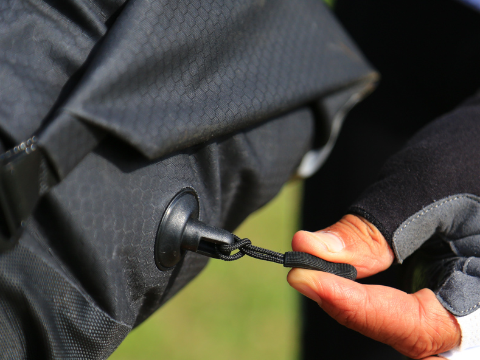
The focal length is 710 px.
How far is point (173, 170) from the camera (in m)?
0.254
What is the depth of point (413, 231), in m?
0.271
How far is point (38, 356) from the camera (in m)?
0.238
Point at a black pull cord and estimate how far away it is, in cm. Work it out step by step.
Position in the image: (284, 258)
Edges: (215, 246), (357, 271)
Apparent size = sqrt((357 - 215)**2 + (271 - 246)**2) = 144 px
True size ~ 5.2 cm
Depth = focal length * true size / apparent size = 710 * 5.2 / 144 = 25.6 cm
